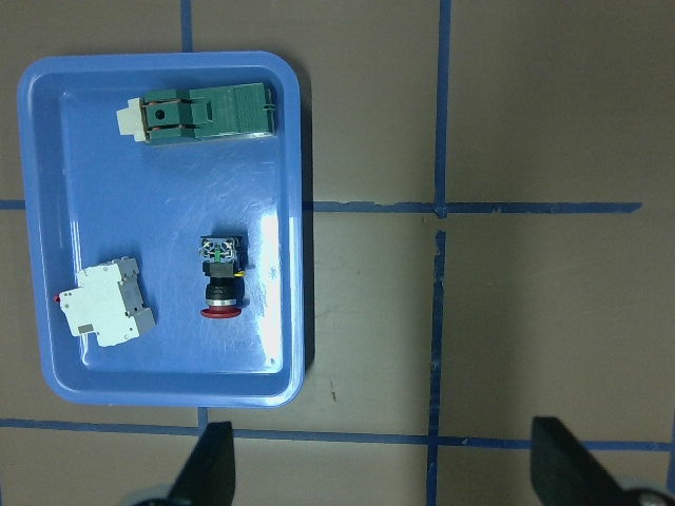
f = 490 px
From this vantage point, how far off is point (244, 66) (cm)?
Roughly 43.3 centimetres from the viewpoint.

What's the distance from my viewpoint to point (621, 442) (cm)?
48.9 centimetres or so.

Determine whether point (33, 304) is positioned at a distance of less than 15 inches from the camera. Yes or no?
No

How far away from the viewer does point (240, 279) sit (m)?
It's 0.490 metres away.

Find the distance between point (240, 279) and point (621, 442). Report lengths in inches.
Best guess: 16.3 inches.

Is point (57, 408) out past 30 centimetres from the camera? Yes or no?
Yes

